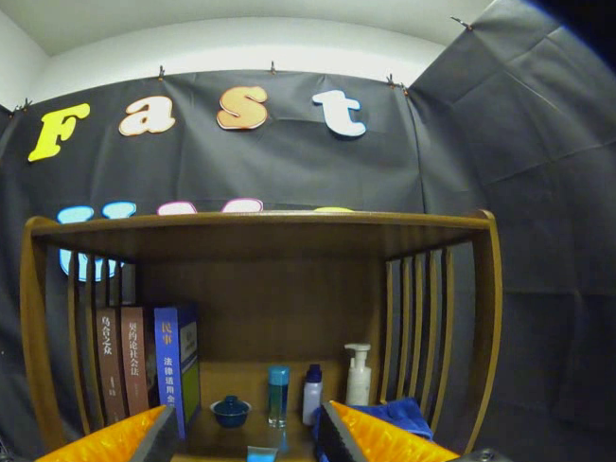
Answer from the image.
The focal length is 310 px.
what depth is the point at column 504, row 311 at About 30.6 inches.
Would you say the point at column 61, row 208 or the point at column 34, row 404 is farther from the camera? The point at column 61, row 208.
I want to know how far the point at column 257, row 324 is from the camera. About 23.4 inches.
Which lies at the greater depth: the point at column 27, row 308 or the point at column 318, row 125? The point at column 318, row 125.
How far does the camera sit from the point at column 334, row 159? About 43.3 inches.
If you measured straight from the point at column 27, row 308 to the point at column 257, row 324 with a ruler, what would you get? About 17.4 inches.
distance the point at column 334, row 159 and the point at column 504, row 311 About 31.8 inches.
